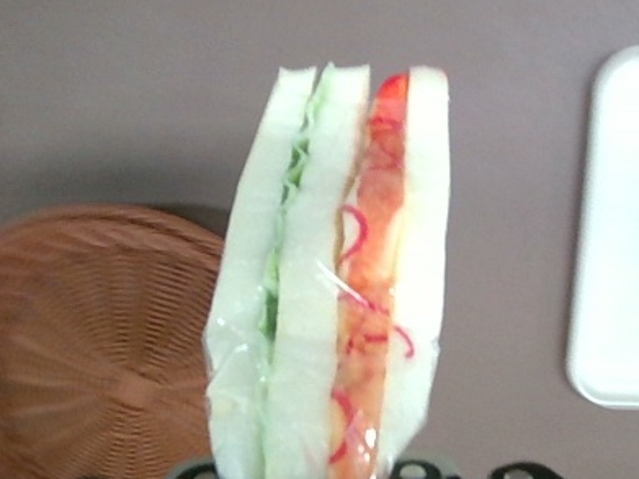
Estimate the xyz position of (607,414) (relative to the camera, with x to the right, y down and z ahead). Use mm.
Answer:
(225, 137, 475)

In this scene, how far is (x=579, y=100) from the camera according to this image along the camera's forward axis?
17.00 inches

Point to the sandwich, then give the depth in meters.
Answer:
(339, 355), 0.126 meters

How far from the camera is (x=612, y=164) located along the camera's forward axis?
17.14 inches

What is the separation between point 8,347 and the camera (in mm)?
506

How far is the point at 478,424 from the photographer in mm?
491

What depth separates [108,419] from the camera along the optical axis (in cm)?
51.4

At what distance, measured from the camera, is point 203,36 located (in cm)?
45.7

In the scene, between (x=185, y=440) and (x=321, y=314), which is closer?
(x=321, y=314)

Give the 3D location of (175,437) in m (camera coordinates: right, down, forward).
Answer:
(-0.109, 0.152, 0.512)

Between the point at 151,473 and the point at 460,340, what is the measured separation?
0.262m

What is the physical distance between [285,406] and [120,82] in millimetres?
401

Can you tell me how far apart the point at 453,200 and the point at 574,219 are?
9.1cm

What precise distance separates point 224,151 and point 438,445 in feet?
0.920

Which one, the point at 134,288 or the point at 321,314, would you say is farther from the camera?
the point at 134,288

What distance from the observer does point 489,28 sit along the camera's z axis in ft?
1.412

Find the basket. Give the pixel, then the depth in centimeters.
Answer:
[53, 363], 50.7 centimeters

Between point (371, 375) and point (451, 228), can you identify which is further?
point (451, 228)

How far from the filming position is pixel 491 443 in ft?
1.615
